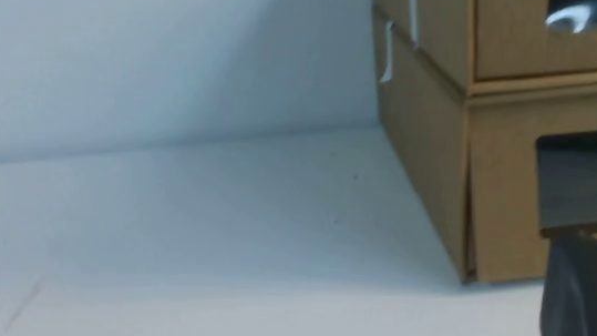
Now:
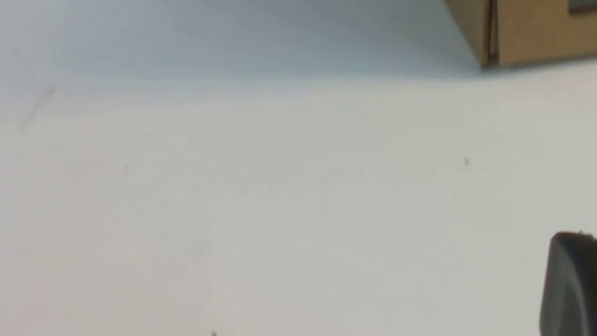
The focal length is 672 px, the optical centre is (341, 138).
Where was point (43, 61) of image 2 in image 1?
[29, 260]
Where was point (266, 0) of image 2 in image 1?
[252, 197]
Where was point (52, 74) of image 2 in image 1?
[36, 276]
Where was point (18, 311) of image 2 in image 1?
out of view
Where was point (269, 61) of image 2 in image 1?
[253, 266]
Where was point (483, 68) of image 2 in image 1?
[463, 283]
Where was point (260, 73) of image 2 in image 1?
[244, 280]
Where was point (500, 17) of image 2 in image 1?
[476, 236]
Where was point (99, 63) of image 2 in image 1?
[84, 264]
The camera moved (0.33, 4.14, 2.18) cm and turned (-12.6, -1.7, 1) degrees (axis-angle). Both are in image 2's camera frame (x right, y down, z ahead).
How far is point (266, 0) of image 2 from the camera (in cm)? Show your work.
In image 1: (252, 197)
Lens distortion: small
Without the rotation = (252, 197) rotated by (12.6, 1.7, -1) degrees = (272, 50)
Parallax in y = 50 - 0 = 50 px
Pixels from centre = 50 - 138 = -88 px
Depth = (focal length × move down - pixels from centre × move ahead) / parallax = (672 × 4.14 - (-88) × 2.18) / 50 = (2782.08 - (-191.84)) / 50 = 2973.92 / 50 = 59.5 cm
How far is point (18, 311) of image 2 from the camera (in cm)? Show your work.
In image 1: out of view, so can't triangulate
Estimated depth ≈ 32.2 cm
